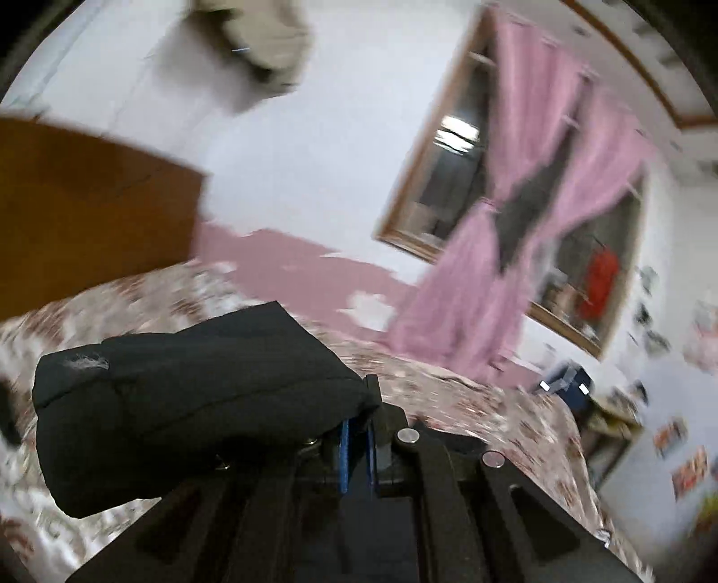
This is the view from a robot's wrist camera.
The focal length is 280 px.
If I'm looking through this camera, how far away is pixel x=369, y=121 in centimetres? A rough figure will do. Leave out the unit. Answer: 106
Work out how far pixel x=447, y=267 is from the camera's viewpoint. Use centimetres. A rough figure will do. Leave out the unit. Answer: 119
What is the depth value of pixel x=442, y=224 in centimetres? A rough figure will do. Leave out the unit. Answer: 125
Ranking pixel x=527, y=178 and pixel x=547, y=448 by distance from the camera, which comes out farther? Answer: pixel x=527, y=178
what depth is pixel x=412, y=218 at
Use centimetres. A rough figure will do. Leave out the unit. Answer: 123
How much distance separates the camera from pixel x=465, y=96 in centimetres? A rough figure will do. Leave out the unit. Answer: 106
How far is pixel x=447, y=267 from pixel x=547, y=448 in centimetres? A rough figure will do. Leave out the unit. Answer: 96
